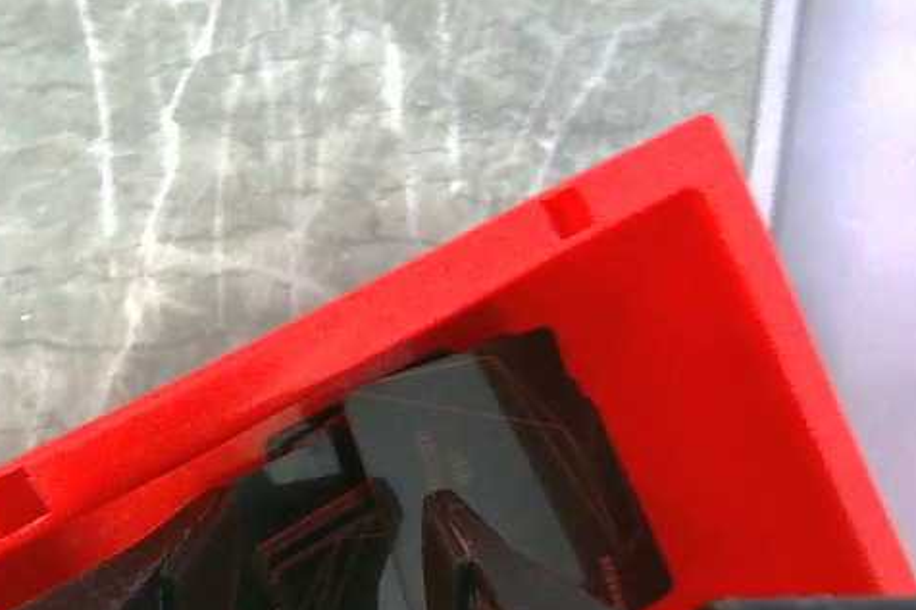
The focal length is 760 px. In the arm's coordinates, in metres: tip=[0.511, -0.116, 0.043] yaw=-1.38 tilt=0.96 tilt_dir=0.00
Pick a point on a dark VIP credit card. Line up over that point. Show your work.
Dark VIP credit card: pixel (491, 424)
Where the gripper would land: (322, 490)
Offset right in the image ~ 0.038 m
Offset up in the image ~ 0.015 m
Image right, in the arm's axes = (cos(yaw), sin(yaw)) = (cos(-1.38), sin(-1.38)) = (0.190, -0.982)
Image up, in the arm's axes = (-sin(yaw), cos(yaw)) = (0.982, 0.190)
Move = offset right * image right + offset up * image up = 0.038 * (0.190, -0.982) + 0.015 * (0.982, 0.190) = (0.022, -0.034) m
New position = tip + move = (0.511, -0.116) + (0.022, -0.034) = (0.533, -0.150) m
Distance to move = sqrt(0.022**2 + (-0.034)**2) = 0.040 m
Already lined up (within 0.02 m)? 0.040 >= 0.02, so no
